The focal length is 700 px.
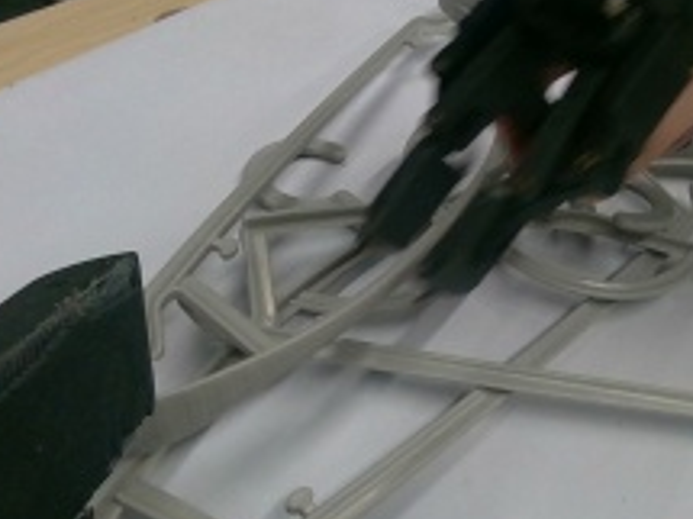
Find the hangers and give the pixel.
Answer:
(391, 362)

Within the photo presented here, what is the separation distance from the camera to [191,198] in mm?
368

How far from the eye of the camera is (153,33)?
1.567ft

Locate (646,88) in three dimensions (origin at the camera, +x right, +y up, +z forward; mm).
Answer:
(95, 54, 211)

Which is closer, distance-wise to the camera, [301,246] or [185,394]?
[185,394]

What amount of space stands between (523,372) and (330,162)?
0.540ft

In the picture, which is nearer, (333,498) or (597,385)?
(333,498)

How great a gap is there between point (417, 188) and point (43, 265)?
0.18m

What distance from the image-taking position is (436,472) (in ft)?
0.88

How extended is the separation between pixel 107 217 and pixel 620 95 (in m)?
0.25

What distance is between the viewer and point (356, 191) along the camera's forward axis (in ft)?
1.24

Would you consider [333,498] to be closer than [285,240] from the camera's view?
Yes

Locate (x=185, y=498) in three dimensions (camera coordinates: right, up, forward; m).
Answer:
(-0.056, -0.084, 0.258)

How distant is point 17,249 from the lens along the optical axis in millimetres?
337

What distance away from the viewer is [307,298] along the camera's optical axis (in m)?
0.32

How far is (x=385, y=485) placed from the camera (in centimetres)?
26.1

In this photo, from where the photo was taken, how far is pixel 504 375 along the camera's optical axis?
29.7 centimetres

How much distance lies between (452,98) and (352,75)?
8.27 inches
